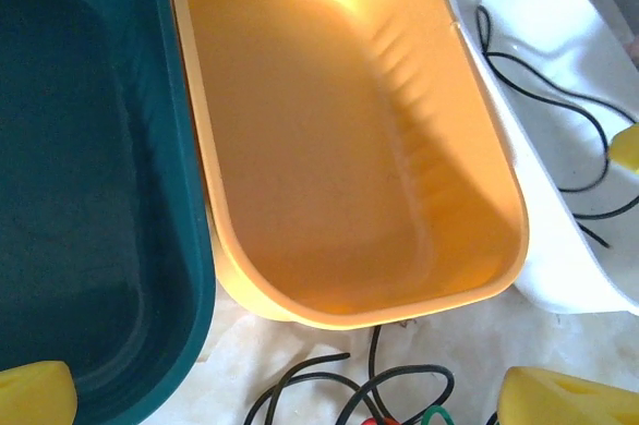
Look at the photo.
Is the straight-line distance from the robot's fingertips to the teal bin at 77,259 more than 0.2m? (Y/N) Answer: N.
Which direction, right or left, would a robot push the teal bin at 77,259 to get it to the orange bin at 366,202? Answer: right
quick one: does the orange bin at 366,202 move right or left to get to the white tray at 547,24? Answer: right
If the teal bin at 77,259 is the reference, is the white tray at 547,24 farther from the camera or closer? Answer: farther
Should the white tray at 547,24 go down or up in the frame in order to reach the orange bin at 366,202? Answer: down
Does pushing the gripper 0.075m ahead make its fingertips undershoot the orange bin at 366,202? (Y/N) Answer: Y.
